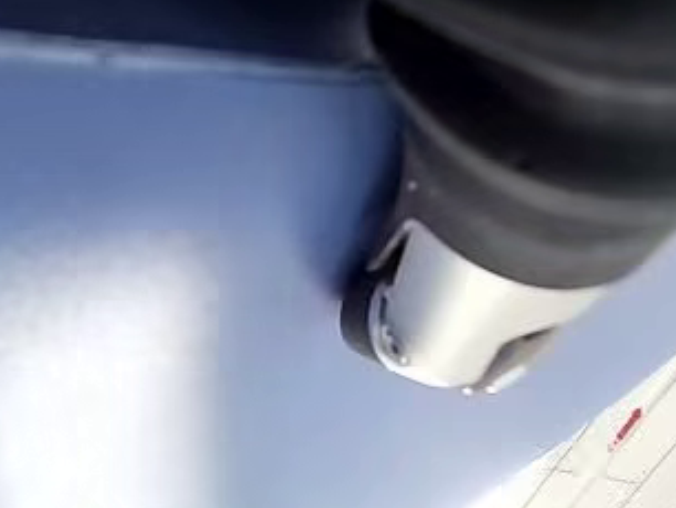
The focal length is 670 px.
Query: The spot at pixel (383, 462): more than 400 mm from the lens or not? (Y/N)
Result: N
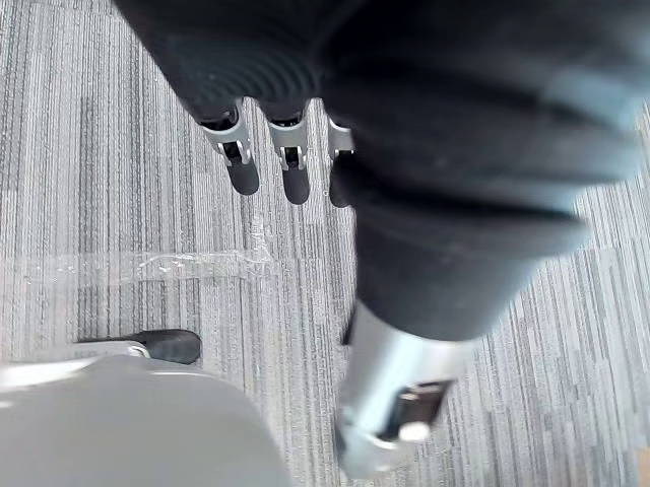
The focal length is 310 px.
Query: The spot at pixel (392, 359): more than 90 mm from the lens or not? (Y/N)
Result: N
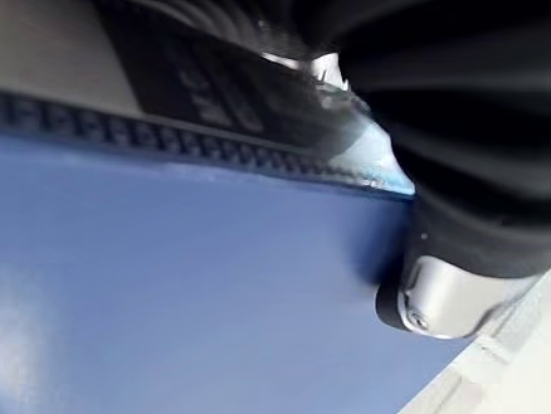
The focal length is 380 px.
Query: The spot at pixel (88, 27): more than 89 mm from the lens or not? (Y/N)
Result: N
